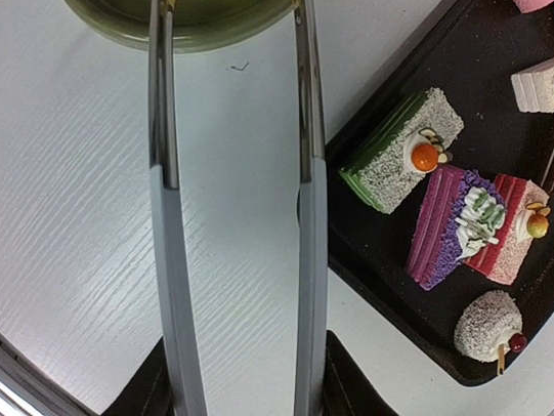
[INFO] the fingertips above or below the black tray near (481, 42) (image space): Below
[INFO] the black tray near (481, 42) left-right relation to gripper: Right
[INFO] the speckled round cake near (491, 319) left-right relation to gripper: Right
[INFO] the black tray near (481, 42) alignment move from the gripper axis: Right 157 mm; up 80 mm
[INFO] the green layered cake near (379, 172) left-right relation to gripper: Right
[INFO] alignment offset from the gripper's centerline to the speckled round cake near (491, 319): Right 168 mm; down 89 mm
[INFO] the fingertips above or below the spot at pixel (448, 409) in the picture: Above
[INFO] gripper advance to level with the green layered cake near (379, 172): 81 mm
